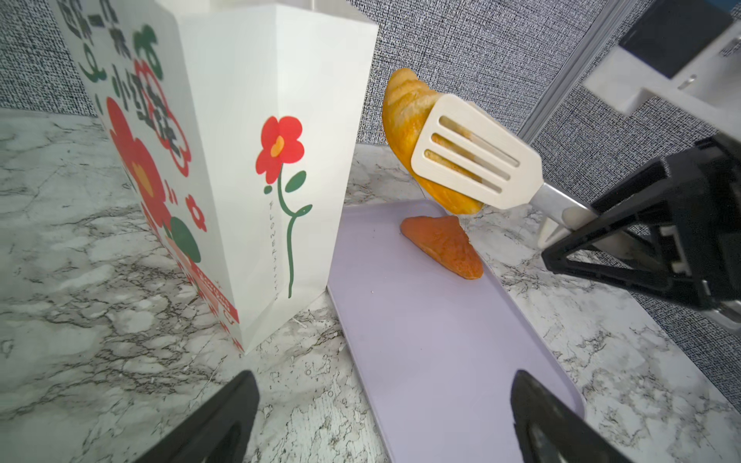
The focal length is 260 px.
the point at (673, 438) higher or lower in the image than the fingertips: Lower
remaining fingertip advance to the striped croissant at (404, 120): 13.6 centimeters
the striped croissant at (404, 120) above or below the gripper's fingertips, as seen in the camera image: Above
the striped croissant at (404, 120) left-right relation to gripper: Right
